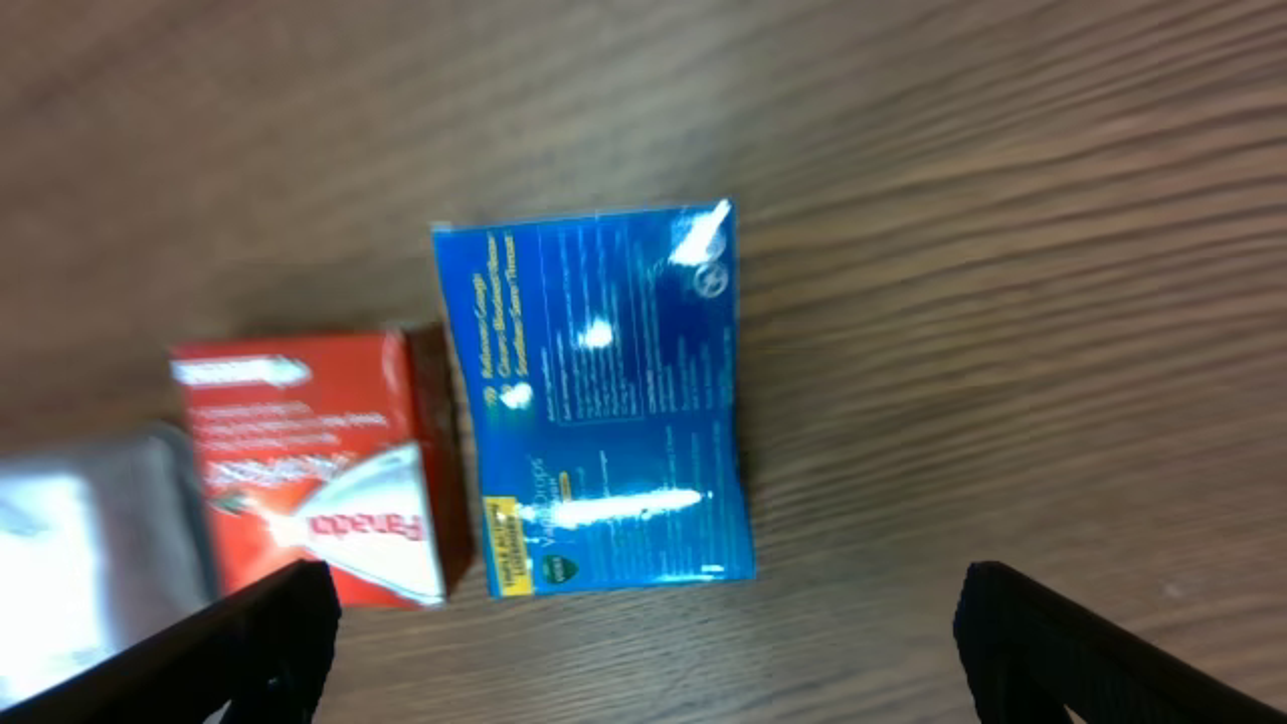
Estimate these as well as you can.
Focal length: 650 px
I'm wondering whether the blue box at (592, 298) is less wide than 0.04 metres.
no
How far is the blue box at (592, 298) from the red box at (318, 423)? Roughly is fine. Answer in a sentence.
As the crow flies, the blue box at (592, 298) to the red box at (318, 423) is 0.09 metres.
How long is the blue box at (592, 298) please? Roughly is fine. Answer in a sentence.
Physically, the blue box at (592, 298) is about 0.11 metres in length.
